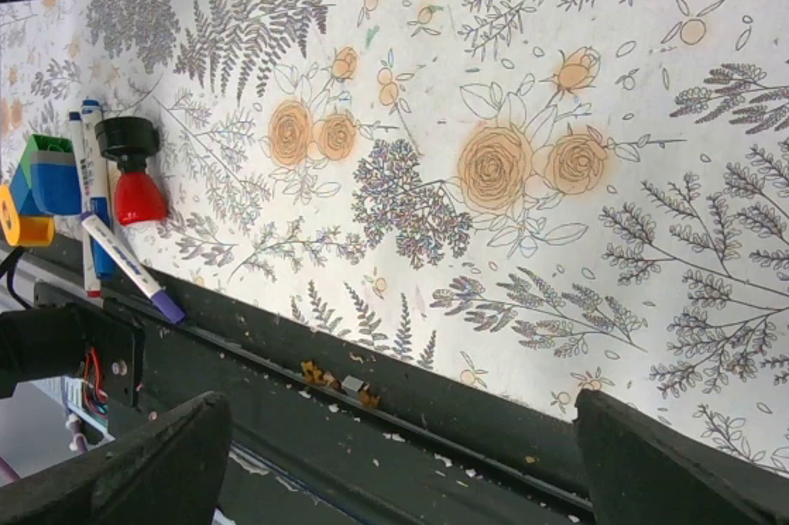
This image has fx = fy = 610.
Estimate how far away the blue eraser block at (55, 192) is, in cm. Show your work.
Actual size ≈ 4.2 cm
Edges: (55, 164), (55, 215)
Apparent size = 215 - 164 = 51 px
Distance = focal length · actual size / apparent size = 610 · 4.2 / 51 = 50.2 cm
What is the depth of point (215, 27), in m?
0.409
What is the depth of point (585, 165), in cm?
26.4
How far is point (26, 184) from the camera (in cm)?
54.8
